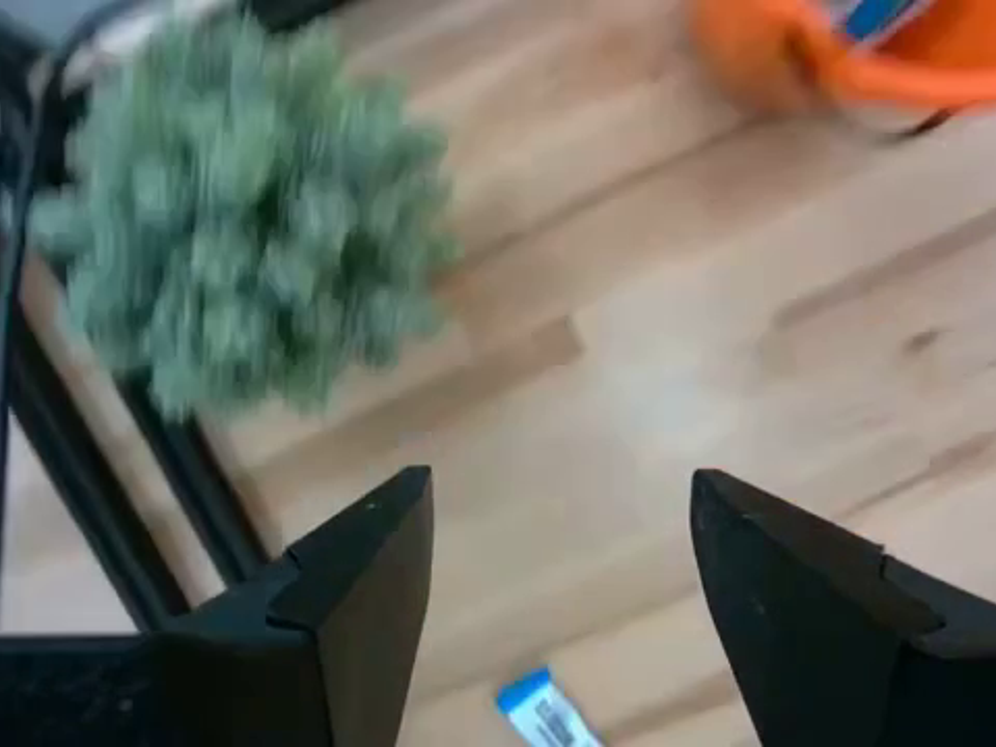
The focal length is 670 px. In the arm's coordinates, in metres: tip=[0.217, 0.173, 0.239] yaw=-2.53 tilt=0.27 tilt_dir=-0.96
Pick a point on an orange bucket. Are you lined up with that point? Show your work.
Orange bucket: pixel (984, 50)
Where the gripper would land: (525, 378)
Error right in the image ≈ 0.181 m
Error up in the image ≈ 0.136 m
Image right, in the arm's axes = (cos(yaw), sin(yaw)) = (cos(-2.53), sin(-2.53)) = (-0.819, -0.574)
Image up, in the arm's axes = (-sin(yaw), cos(yaw)) = (0.574, -0.819)
Move = error right * image right + error up * image up = 0.181 * (-0.819, -0.574) + 0.136 * (0.574, -0.819) = (-0.070, -0.215) m
Goal = tip + move = (0.217, 0.173) + (-0.070, -0.215) = (0.147, -0.042) m
Distance to move = sqrt((-0.070)^2 + (-0.215)^2) = 0.226 m
Lined up (within 0.02 m)? 0.226 >= 0.02, so no
